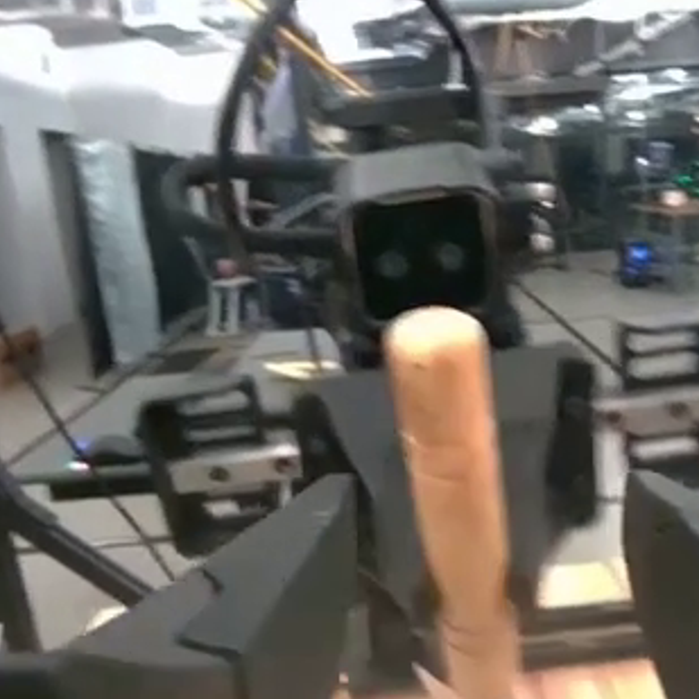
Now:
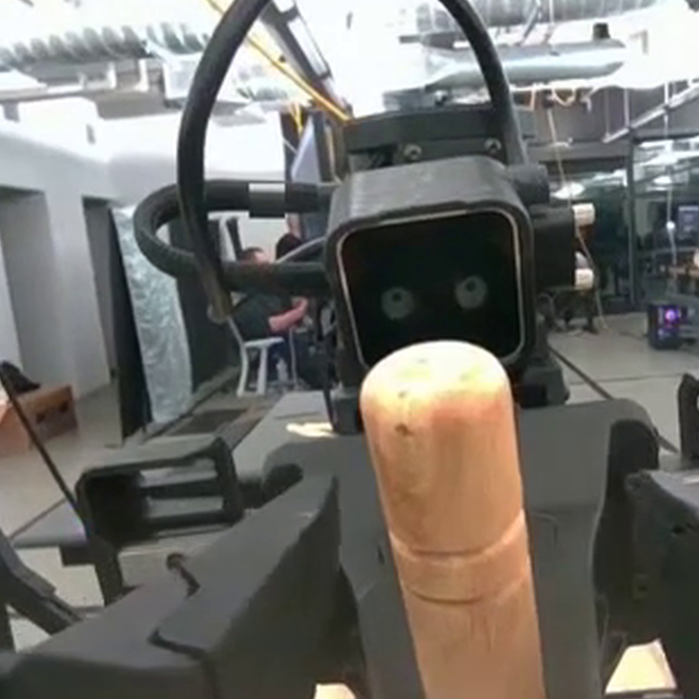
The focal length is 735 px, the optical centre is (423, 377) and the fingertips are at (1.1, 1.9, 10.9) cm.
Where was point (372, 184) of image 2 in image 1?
[371, 168]
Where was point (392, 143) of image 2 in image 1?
[382, 124]
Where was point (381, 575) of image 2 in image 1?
[388, 474]
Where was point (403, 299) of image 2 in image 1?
[397, 262]
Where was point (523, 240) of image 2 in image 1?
[492, 216]
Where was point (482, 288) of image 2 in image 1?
[460, 254]
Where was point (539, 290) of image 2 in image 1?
[503, 255]
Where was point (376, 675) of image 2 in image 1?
[383, 547]
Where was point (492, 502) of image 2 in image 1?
[475, 413]
